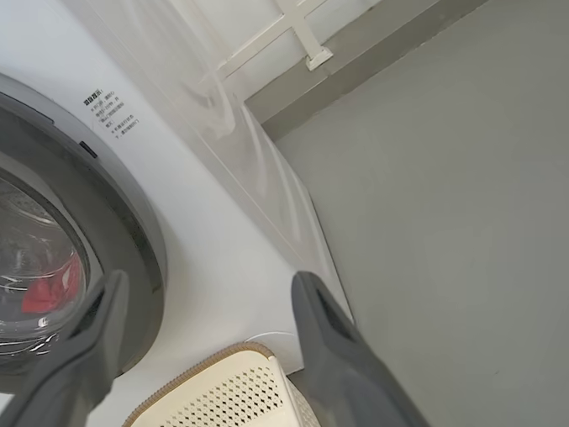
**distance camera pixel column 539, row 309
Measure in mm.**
It's roughly 534 millimeters from the lens.

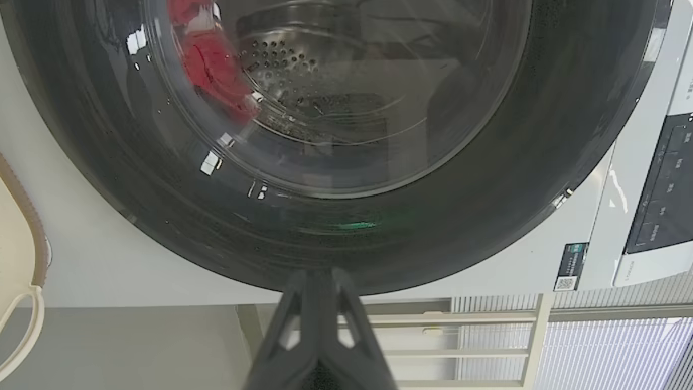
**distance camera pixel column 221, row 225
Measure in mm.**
It's roughly 451 millimeters from the lens.

